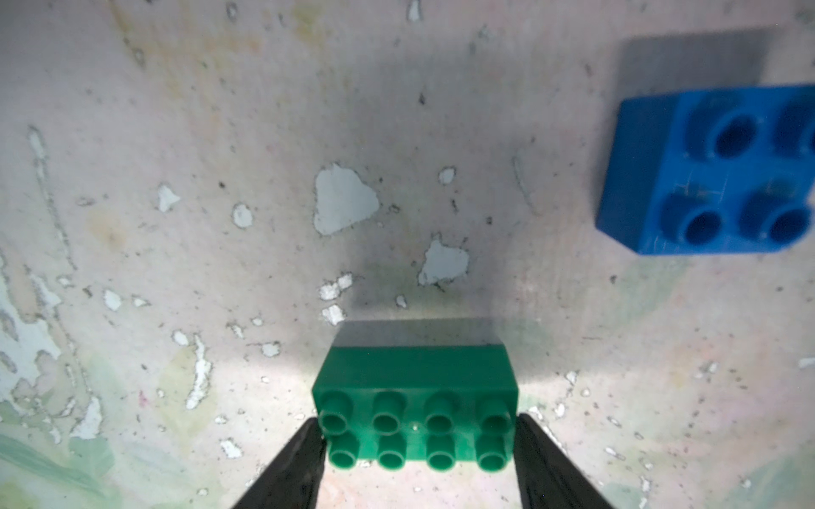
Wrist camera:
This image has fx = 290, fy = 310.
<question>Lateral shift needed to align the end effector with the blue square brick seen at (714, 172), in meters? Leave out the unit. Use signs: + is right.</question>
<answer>0.065</answer>
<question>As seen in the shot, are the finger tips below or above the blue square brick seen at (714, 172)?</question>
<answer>below</answer>
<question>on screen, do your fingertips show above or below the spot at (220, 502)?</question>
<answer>above</answer>
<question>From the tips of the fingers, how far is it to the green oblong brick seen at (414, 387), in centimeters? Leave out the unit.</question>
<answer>1.8</answer>
